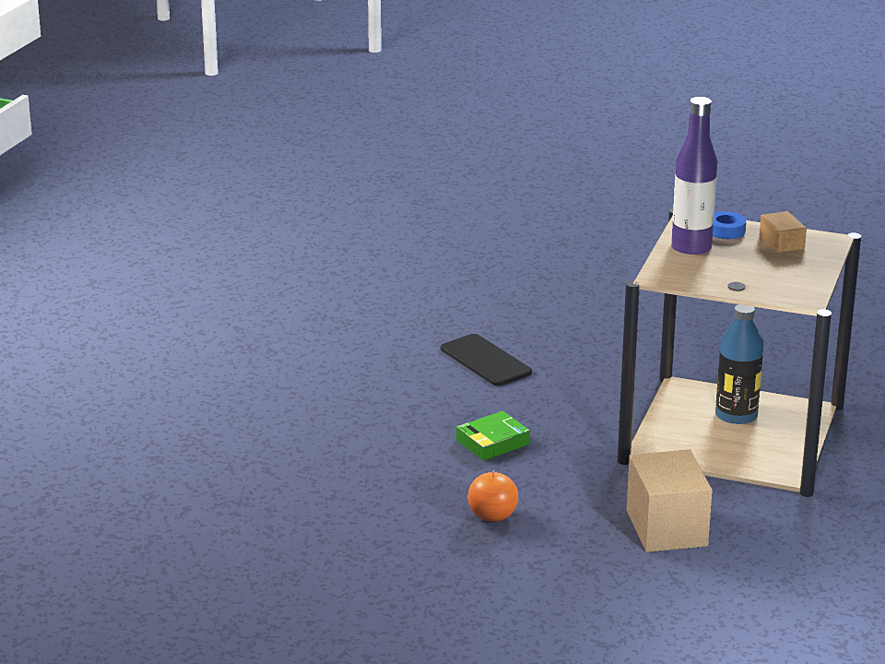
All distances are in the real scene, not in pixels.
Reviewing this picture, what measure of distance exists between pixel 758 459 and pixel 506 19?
78.70 inches

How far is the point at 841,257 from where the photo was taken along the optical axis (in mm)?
3128

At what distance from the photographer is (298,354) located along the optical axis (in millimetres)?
3483

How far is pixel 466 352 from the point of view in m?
3.473

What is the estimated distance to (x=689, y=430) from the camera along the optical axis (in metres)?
3.257

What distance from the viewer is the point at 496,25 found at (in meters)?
4.893

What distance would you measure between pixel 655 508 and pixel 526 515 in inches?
8.24

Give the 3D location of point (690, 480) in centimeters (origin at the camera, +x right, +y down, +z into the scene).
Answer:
(34.7, 20.8, 296.1)

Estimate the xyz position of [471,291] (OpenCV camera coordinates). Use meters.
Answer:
(0.050, -0.070, 3.687)

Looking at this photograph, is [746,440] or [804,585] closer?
[804,585]

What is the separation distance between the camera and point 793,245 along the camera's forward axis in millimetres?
3142

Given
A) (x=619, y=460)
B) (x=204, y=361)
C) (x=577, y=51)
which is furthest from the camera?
(x=577, y=51)

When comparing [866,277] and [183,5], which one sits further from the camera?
[183,5]

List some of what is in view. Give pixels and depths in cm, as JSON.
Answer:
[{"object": "box", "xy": [492, 435], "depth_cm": 320.4}, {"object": "phone", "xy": [486, 360], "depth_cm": 345.1}]

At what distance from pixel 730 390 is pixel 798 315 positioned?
0.413m

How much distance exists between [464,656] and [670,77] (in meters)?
2.139

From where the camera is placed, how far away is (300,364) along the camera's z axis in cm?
345.3

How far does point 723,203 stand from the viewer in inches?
158.23
